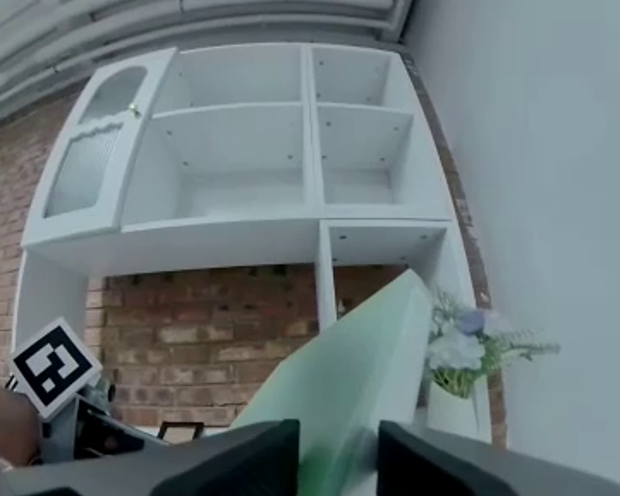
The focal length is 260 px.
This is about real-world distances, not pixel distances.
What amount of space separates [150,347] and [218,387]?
240 millimetres

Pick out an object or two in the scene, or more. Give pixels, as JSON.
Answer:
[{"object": "green folder", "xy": [349, 373]}]

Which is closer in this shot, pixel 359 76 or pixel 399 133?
pixel 399 133

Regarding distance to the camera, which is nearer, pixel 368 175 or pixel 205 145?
pixel 205 145

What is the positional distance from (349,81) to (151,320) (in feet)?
3.274

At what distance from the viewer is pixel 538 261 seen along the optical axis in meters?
0.561

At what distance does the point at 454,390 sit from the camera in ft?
0.868

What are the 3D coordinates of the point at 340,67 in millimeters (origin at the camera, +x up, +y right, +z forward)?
(606, 90, 805)

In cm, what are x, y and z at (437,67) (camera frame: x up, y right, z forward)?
(85.2, 55.0, 102.6)

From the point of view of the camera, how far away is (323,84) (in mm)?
860

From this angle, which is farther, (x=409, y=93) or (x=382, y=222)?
(x=409, y=93)

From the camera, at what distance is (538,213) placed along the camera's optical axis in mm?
562

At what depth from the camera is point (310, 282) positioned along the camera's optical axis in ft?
2.497

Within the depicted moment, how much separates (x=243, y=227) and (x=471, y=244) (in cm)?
78.0

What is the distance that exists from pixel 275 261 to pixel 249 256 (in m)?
0.075

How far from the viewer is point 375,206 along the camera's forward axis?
1.693ft

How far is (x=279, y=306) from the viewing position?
730mm

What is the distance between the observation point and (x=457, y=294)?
0.470 metres
